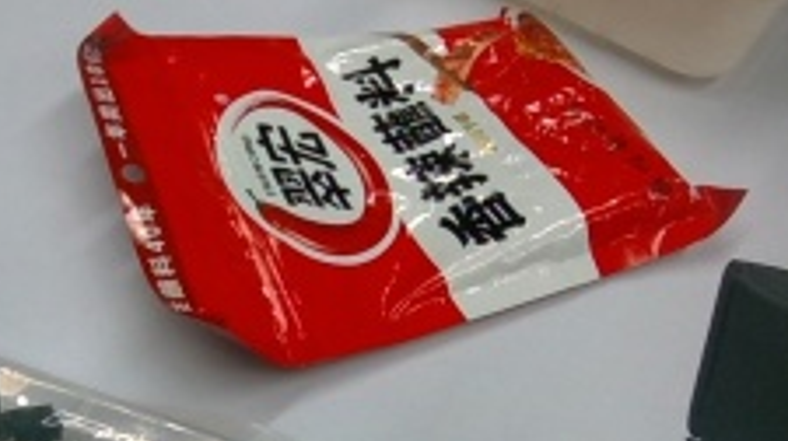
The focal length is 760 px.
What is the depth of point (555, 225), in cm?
27.0
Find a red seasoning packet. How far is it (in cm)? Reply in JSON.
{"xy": [383, 183], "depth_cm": 28.8}
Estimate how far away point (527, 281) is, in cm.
26.5
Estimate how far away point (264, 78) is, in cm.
30.4
